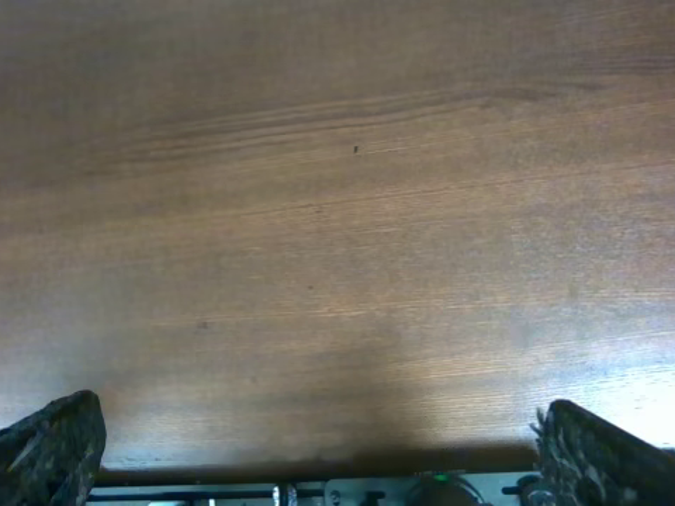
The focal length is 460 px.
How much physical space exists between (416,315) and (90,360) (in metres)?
0.342

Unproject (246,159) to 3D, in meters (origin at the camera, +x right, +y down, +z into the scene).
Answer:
(-0.092, -0.095, 0.463)

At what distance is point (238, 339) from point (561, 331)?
297 mm

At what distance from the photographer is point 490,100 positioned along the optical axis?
1.400 feet

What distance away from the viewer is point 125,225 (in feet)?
1.575

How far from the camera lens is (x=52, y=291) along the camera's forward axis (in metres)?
0.488

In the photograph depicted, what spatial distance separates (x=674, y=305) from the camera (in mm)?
387

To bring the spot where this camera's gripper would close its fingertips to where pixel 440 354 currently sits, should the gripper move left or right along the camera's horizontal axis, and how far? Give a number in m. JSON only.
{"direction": "right", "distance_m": 0.096}

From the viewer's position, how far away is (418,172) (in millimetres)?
432

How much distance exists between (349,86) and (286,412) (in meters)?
0.323

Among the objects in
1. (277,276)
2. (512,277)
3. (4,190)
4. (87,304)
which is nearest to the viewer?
(512,277)

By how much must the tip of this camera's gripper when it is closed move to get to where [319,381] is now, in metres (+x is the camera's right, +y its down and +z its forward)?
(-0.014, 0.087, 0.336)

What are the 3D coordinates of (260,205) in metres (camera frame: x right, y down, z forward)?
(-0.077, -0.047, 0.456)

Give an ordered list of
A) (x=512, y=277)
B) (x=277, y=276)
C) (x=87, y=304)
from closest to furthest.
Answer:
(x=512, y=277), (x=277, y=276), (x=87, y=304)

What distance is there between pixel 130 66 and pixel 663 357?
592 mm

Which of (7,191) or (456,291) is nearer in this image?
(456,291)

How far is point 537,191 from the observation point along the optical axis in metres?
0.413

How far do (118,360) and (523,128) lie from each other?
0.460 metres

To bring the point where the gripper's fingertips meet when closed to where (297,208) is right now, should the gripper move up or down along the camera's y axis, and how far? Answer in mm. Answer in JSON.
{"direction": "up", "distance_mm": 78}

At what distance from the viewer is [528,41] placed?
426mm

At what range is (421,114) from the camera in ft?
1.432

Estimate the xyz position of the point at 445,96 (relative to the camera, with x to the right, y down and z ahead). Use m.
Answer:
(0.102, -0.149, 0.434)

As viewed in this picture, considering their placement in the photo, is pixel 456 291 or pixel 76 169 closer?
pixel 456 291

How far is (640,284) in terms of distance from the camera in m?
0.393

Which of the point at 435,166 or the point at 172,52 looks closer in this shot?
the point at 435,166

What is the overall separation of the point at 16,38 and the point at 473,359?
24.53 inches

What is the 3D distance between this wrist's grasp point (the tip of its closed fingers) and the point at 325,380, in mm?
346
